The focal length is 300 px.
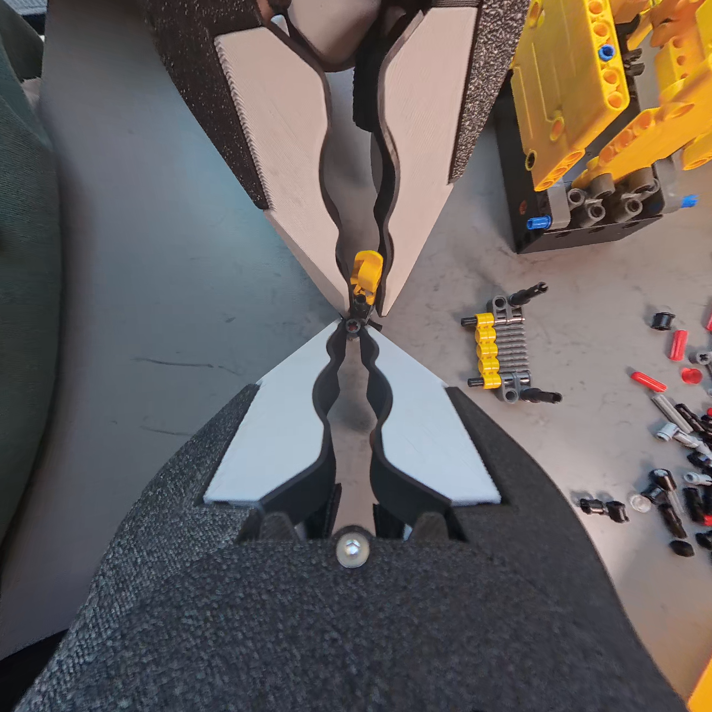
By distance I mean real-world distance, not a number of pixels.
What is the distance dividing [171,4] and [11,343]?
0.515 ft

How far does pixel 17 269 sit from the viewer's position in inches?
5.42

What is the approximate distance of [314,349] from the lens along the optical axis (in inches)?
4.45

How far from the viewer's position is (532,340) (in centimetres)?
16.1

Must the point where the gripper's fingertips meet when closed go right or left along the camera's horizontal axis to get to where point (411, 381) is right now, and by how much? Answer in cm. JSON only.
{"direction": "right", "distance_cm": 1.8}

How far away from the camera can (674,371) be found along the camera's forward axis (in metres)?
0.159

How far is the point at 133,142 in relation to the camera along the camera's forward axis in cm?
17.0

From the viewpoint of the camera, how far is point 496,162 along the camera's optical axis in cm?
16.7

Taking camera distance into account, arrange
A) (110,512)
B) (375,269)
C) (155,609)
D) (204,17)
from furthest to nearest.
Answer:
1. (110,512)
2. (375,269)
3. (204,17)
4. (155,609)

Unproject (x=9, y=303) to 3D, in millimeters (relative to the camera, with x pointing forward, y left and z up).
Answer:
(136, 158, 24)

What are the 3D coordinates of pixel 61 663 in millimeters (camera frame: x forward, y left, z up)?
(42, 42, -44)

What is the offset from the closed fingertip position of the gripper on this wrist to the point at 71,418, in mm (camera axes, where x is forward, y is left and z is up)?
(9, 154, -48)

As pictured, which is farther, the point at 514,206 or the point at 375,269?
the point at 514,206

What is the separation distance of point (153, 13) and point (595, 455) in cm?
23.3

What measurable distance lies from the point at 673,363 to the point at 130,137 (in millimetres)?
325

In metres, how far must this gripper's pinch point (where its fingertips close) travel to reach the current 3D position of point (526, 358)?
0.092

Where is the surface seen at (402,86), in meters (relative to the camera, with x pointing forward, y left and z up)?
(0.084, -0.013, 0.075)

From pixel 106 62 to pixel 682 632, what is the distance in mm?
438

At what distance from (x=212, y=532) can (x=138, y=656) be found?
0.73 inches

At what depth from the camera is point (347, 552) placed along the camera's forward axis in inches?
2.09

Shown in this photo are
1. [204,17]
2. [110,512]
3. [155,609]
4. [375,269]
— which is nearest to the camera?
[155,609]

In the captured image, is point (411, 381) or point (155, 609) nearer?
point (155, 609)

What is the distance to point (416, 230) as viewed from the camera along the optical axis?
115 mm

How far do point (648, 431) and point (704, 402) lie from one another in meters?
0.034

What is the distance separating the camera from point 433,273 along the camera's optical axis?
0.539 ft

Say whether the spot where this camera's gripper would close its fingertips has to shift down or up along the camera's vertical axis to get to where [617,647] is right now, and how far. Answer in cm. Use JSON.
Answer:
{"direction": "down", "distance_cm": 5.8}

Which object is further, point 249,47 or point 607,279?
point 607,279
